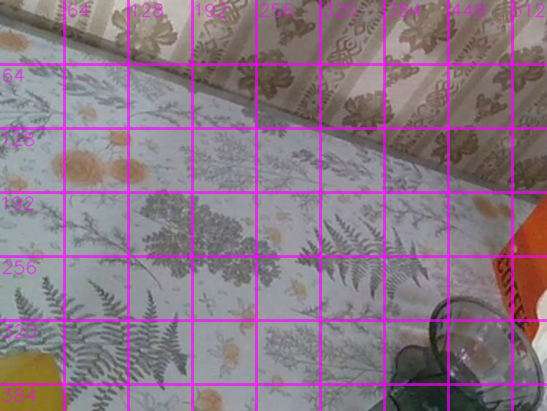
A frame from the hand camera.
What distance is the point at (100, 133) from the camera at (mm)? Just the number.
552

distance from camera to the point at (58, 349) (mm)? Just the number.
417

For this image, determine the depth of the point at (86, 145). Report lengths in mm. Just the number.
537

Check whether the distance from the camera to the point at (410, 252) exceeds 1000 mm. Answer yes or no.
no

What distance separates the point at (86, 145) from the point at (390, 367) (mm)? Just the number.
328

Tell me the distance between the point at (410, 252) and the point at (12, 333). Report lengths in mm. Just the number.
387

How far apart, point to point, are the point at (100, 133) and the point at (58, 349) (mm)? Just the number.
209

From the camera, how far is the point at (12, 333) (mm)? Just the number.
410

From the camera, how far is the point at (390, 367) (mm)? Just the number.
524

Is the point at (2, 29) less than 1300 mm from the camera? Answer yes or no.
yes

